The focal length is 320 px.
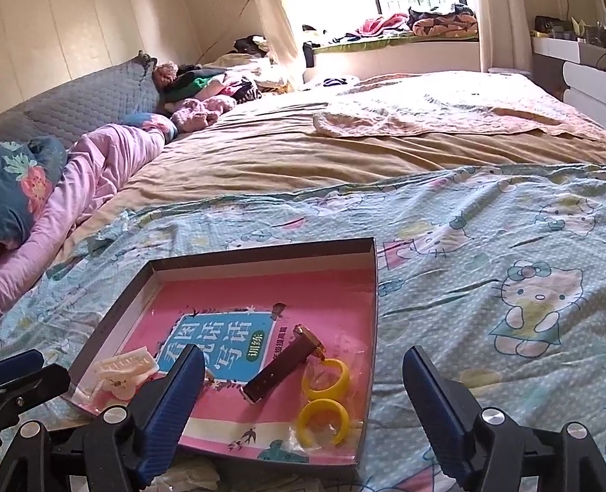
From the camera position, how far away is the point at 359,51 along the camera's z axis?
236.9 cm

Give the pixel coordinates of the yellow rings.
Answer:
(325, 395)

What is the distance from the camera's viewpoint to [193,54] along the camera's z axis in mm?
2454

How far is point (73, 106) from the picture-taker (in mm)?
1338

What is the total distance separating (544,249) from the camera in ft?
0.914

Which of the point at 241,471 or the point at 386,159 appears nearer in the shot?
the point at 241,471

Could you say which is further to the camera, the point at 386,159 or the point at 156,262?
the point at 386,159

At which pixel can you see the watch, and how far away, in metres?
(280, 369), 0.212 metres

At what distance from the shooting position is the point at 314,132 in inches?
33.04

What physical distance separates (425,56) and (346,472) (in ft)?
9.341

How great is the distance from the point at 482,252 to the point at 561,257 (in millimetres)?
95

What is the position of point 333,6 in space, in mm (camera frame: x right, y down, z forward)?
(301, -2390, 2538)

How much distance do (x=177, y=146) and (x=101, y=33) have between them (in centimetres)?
143.1

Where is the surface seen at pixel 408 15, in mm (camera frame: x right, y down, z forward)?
(947, -2124, 2268)

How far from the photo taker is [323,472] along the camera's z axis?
0.527 ft

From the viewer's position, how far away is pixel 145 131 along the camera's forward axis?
3.852 feet

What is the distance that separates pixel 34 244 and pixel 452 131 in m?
1.006

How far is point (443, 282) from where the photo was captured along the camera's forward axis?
295 millimetres
